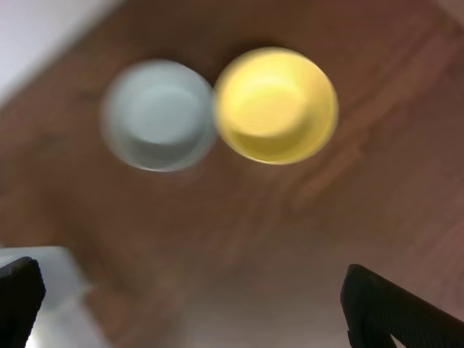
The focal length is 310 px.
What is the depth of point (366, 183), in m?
0.331
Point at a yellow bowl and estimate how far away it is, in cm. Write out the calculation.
Location: (277, 107)
Opposite edges: (216, 105), (336, 105)
Size in pixels = 336 - 216 = 120 px
Actual size ~ 12.5 cm
Distance from the camera = focal length * actual size / size in pixels = 310 * 12.5 / 120 = 32.3 cm
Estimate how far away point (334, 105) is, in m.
0.320
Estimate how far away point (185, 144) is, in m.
0.360
